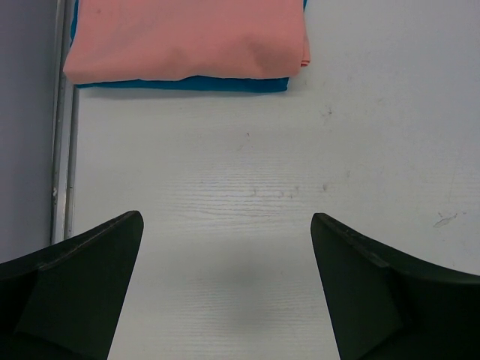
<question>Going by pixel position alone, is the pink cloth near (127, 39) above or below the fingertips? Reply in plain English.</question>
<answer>In the image, the pink cloth near (127, 39) is above the fingertips.</answer>
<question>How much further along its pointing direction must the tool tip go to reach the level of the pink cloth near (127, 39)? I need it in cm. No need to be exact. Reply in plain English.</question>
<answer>The approach-axis offset between the TCP and the pink cloth is 21 cm.</answer>
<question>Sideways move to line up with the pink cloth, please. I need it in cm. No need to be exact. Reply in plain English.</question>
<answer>To be in line with the pink cloth, the fingertips should slide 10 cm to the left.</answer>
